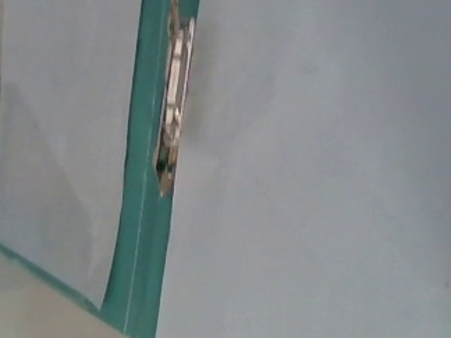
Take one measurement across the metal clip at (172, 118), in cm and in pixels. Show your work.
Actual size ≈ 10.6 cm
Endpoints: (166, 194), (181, 18)
Apparent size = √((181 − 166)² + (194 − 18)²) = 177 px
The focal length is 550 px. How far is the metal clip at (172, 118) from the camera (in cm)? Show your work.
Depth = focal length × actual size ÷ apparent size = 550 × 10.6 ÷ 177 = 32.9 cm
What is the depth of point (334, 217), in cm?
26.0
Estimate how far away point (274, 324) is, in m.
0.29
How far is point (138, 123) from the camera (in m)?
0.37
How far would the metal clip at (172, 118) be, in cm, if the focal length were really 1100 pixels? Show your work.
Depth = focal length × actual size ÷ apparent size = 1100 × 10.6 ÷ 177 = 65.9 cm
